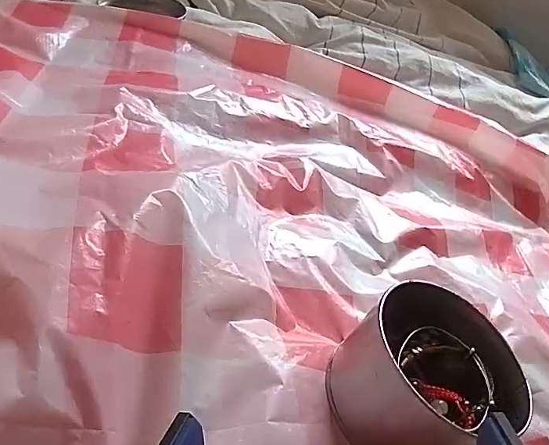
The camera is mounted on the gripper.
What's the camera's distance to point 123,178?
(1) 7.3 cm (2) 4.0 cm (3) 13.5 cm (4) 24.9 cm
(4)
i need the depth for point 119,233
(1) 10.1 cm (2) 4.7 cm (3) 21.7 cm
(3)
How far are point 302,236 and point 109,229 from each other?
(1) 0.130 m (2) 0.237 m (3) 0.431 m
(1)
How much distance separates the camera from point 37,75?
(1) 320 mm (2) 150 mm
(1)
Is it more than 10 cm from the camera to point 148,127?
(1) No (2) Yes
(2)
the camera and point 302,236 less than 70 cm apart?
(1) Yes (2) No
(1)
